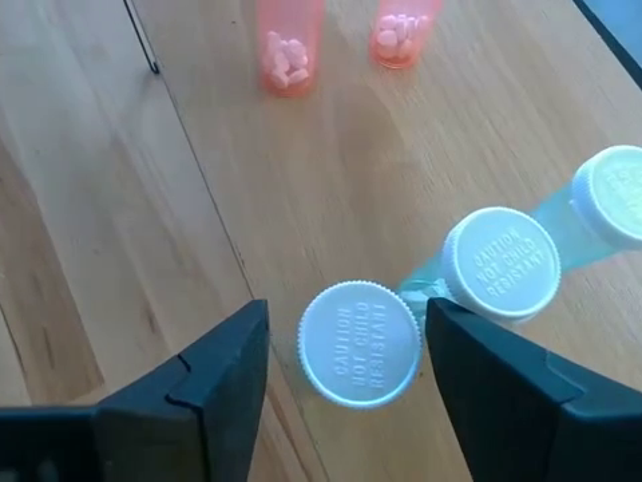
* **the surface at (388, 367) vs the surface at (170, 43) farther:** The surface at (170, 43).
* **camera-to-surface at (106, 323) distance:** 0.28 m.
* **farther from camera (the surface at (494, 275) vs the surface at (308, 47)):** The surface at (308, 47).
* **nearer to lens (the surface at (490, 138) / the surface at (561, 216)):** The surface at (561, 216).
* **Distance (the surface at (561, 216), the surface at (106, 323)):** 0.27 m.
